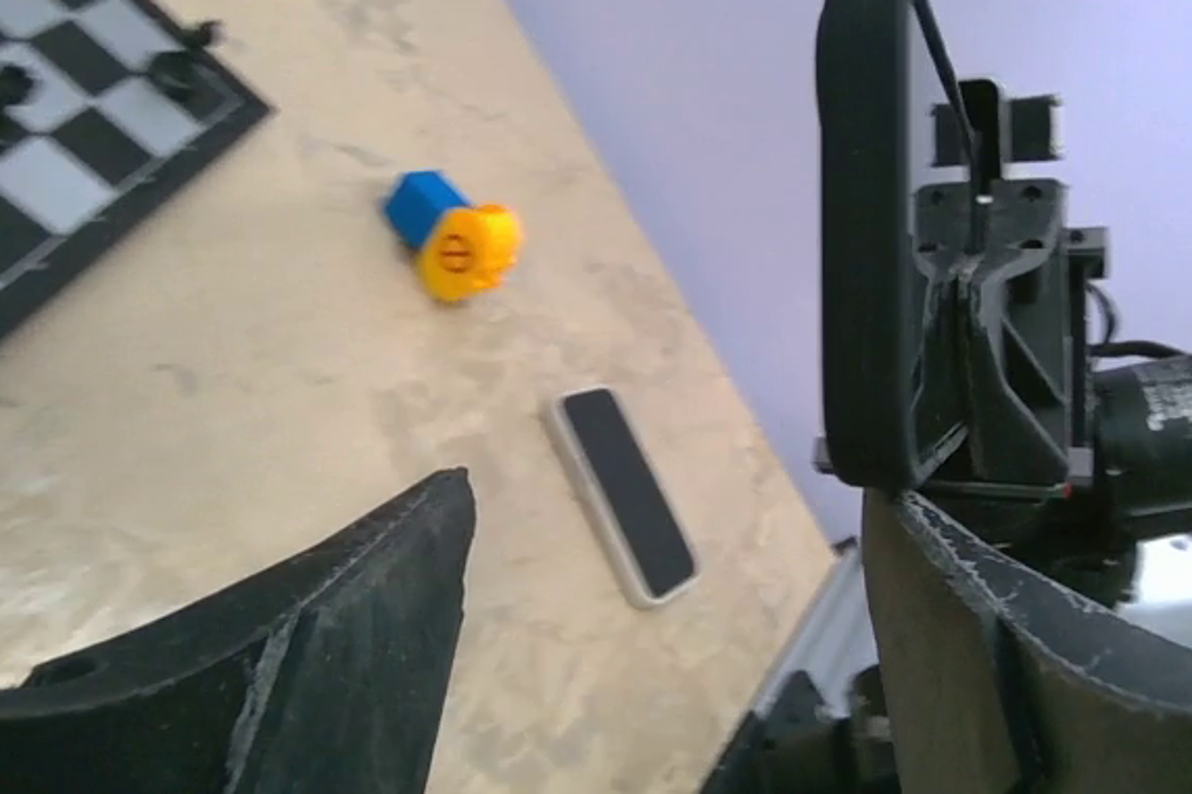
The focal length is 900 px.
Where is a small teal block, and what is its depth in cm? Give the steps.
Position in the image: (424, 193)
Edge pixels: (394, 227), (446, 181)
Size in pixels = √((446 - 394)² + (227 - 181)²) = 69 px
Actual size ≈ 4.2 cm
Distance from the camera = focal length × actual size / size in pixels = 900 × 4.2 / 69 = 54.8 cm
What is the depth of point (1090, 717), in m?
0.06
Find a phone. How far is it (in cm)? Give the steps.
Position in the image: (641, 535)
Edge pixels: (573, 393), (672, 598)
Size in pixels = √((672 - 573)² + (598 - 393)²) = 228 px
Actual size ≈ 15.0 cm
Distance from the camera = focal length × actual size / size in pixels = 900 × 15.0 / 228 = 59.2 cm
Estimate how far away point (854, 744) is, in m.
0.54
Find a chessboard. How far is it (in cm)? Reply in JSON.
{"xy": [26, 107], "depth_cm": 38.0}
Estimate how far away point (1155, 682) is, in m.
0.07
